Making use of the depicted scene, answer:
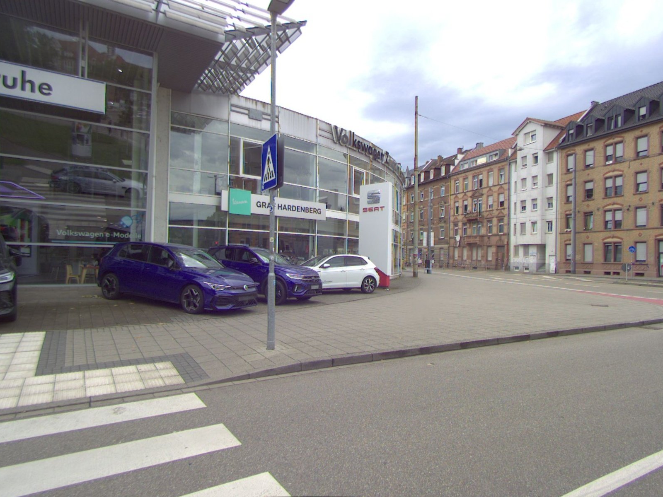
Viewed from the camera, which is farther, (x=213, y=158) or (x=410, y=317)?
(x=213, y=158)

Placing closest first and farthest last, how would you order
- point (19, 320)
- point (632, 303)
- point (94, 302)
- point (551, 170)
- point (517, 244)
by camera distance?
point (19, 320) < point (94, 302) < point (632, 303) < point (551, 170) < point (517, 244)

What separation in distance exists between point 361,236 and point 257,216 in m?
4.91

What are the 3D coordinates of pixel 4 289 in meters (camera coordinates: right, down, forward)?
(-5.65, 0.69, 6.83)

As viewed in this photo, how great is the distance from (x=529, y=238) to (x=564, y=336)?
4821cm

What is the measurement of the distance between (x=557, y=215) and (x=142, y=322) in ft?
169

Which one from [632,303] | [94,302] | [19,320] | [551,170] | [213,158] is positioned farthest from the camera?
[551,170]

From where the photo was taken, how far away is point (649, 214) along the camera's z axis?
1574 inches

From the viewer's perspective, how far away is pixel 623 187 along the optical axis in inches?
1666

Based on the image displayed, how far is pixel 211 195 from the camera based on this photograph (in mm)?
15021

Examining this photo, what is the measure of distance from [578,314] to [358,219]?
33.8 feet

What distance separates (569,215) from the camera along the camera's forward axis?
46.7 m

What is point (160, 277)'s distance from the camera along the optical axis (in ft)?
29.7

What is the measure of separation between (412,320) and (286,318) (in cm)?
274

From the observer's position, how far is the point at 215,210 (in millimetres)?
16319

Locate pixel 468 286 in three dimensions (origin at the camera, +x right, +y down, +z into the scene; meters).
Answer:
(6.51, 1.75, 19.76)

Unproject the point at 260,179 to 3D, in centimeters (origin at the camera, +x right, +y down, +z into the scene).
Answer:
(-110, -103, 628)

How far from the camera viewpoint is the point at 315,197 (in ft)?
68.0

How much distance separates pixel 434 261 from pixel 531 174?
22.9m

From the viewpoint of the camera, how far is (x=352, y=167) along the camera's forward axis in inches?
818

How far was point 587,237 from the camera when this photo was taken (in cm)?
4572

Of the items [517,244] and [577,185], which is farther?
[517,244]

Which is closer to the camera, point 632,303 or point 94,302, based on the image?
point 94,302
